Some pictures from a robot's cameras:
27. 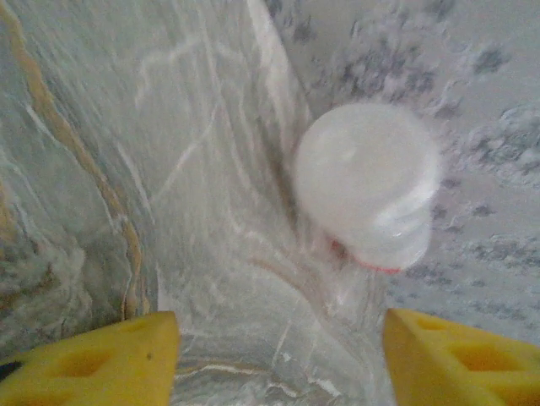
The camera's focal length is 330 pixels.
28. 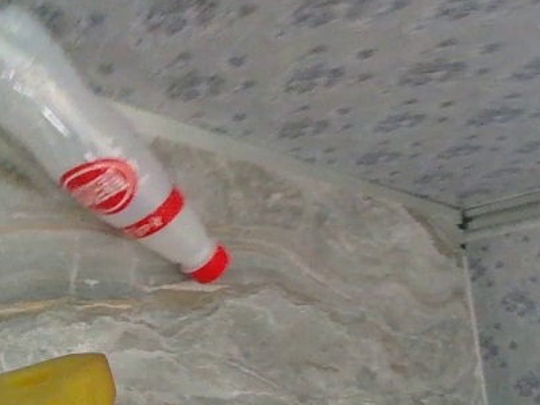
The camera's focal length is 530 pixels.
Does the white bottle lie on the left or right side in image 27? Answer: right
